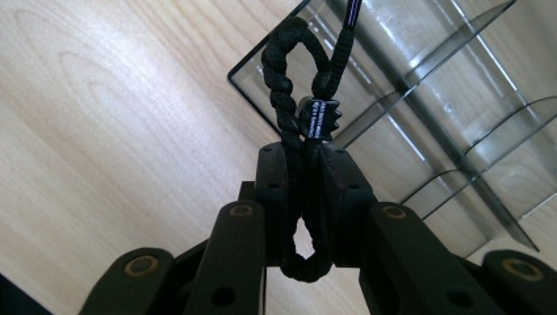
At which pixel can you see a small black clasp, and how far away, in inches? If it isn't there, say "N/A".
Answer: [317, 118], 3.4 inches
